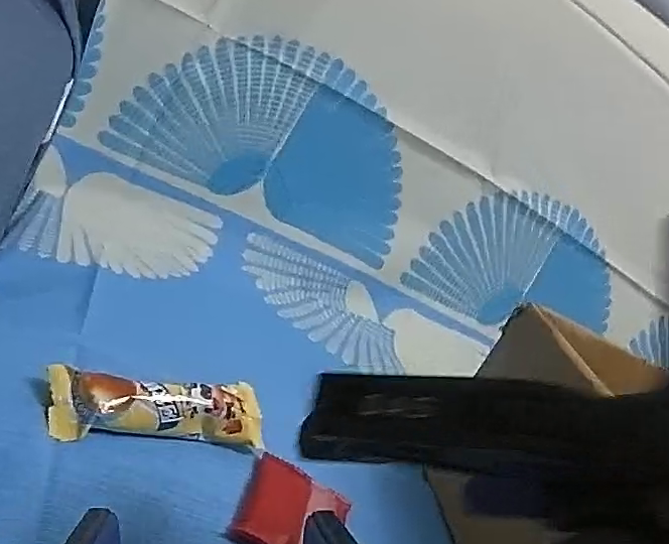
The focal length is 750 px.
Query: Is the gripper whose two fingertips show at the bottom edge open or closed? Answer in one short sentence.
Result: The gripper is open.
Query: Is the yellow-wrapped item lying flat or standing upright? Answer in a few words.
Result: Lying flat
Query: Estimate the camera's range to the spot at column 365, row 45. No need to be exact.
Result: 0.66 meters
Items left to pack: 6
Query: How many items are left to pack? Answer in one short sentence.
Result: There are 6 items left to pack.
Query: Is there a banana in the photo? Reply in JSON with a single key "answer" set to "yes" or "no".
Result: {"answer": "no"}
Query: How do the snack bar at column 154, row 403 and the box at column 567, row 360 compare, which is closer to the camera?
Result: the snack bar
